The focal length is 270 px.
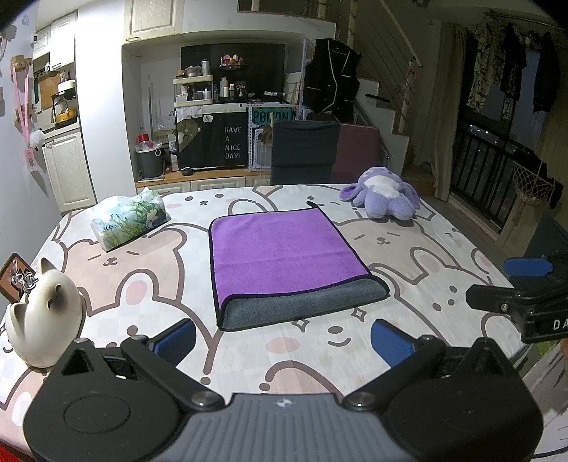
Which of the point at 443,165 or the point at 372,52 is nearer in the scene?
the point at 372,52

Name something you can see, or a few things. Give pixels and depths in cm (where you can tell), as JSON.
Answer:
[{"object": "white cat figurine", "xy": [42, 313]}, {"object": "purple towel", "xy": [284, 249], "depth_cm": 54.8}, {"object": "tissue pack", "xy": [129, 219], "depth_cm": 51.6}, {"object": "dark chair", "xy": [302, 153], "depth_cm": 136.3}, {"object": "purple plush toy", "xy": [383, 199], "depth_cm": 65.3}, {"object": "bunny-print cloth", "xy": [141, 284], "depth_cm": 44.4}]

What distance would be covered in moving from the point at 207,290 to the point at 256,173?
195.6cm

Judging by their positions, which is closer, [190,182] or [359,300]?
[359,300]

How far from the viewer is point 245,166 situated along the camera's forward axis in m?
2.259

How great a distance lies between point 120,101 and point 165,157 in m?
0.710

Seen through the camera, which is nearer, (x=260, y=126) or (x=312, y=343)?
(x=312, y=343)

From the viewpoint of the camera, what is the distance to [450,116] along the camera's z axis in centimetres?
225.3

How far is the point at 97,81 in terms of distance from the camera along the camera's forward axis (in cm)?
133.6

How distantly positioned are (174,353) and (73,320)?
1.223 feet

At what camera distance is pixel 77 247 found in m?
0.512

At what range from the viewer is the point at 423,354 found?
3.15 inches

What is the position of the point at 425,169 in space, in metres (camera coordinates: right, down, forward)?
(1.810, -1.133, 2.876)

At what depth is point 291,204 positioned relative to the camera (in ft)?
2.330

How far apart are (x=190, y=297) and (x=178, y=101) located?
6.645 feet

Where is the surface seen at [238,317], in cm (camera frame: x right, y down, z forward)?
(-6.6, 8.8, 39.0)

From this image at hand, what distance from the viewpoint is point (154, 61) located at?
5.592 ft

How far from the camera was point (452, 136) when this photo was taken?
2344mm
